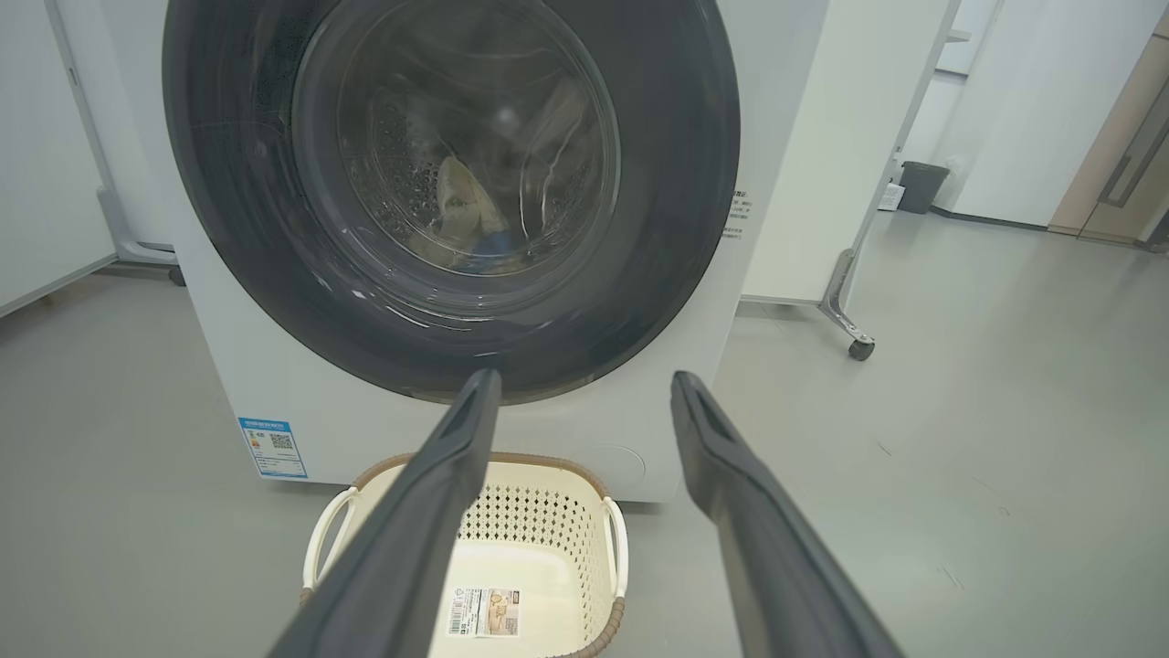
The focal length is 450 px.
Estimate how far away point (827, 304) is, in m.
1.244
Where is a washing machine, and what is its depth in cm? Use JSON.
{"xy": [464, 175], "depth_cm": 50.4}
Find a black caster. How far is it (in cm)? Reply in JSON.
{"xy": [862, 348], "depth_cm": 112.2}
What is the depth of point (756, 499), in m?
0.071
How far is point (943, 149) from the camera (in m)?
2.897
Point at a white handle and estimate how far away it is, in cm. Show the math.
Pixel: (618, 560)
Opposite edges: (613, 501), (623, 595)
Size in pixels = sqrt((623 - 613)^2 + (595 - 501)^2) = 95 px
Actual size ≈ 9.2 cm
Depth = focal length * actual size / size in pixels = 450 * 9.2 / 95 = 43.6 cm
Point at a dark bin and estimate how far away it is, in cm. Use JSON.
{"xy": [923, 176], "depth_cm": 295.2}
